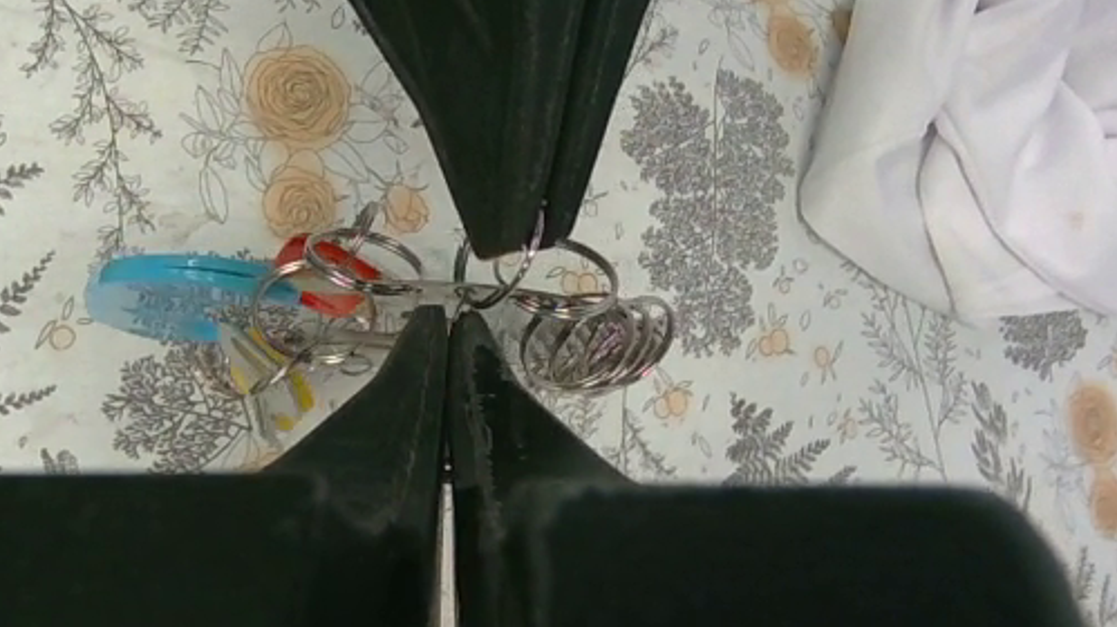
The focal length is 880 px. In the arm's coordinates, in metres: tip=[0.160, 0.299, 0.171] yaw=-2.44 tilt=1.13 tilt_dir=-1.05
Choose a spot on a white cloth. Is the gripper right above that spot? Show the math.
White cloth: at (986, 171)
Where the gripper would land: (288, 381)
Error right in the picture ≈ 0.323 m
Error up in the picture ≈ 0.102 m
Picture right, in the arm's axes = (cos(yaw), sin(yaw)) = (cos(-2.44), sin(-2.44)) = (-0.764, -0.645)
Picture up, in the arm's axes = (-sin(yaw), cos(yaw)) = (0.645, -0.764)
Move = error right × picture right + error up × picture up = 0.323 × (-0.764, -0.645) + 0.102 × (0.645, -0.764) = (-0.181, -0.286) m
Goal = tip + move = (0.160, 0.299) + (-0.181, -0.286) = (-0.021, 0.013) m
Distance to move = √((-0.181)² + (-0.286)²) = 0.338 m
Lined up (within 0.02 m)? 0.338 ≥ 0.02, so no
